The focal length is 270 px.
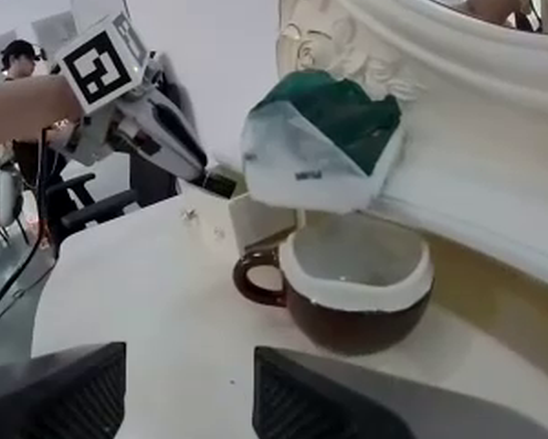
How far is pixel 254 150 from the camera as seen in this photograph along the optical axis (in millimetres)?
179

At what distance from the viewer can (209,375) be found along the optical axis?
0.578 ft

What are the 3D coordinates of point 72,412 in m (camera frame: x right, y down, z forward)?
(-0.050, 0.054, 0.052)

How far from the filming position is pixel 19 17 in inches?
59.91

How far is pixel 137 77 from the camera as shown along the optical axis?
0.659ft

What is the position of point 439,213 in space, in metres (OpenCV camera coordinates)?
(0.099, -0.003, 0.163)

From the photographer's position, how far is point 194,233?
0.363 meters

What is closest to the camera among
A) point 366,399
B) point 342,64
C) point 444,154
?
point 366,399

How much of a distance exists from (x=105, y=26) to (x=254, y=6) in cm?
29.9

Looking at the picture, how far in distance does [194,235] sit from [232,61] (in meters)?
0.383

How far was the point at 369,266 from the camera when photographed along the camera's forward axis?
0.224 metres

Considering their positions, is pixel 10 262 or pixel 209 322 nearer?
pixel 209 322

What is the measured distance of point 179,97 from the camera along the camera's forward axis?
2.787ft

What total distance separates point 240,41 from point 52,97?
37.4cm

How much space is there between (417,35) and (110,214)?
0.797 metres

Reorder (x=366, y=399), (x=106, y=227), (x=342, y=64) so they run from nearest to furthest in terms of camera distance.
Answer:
(x=366, y=399) → (x=342, y=64) → (x=106, y=227)

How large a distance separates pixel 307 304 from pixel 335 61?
0.265 metres

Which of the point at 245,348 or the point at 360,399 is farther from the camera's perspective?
the point at 245,348

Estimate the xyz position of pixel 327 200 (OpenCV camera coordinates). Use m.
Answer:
(0.032, -0.011, 0.167)

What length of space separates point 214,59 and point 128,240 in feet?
1.520

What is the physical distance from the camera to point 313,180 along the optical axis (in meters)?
0.165

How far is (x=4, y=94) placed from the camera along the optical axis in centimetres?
16.9

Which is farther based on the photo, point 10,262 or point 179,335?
point 10,262
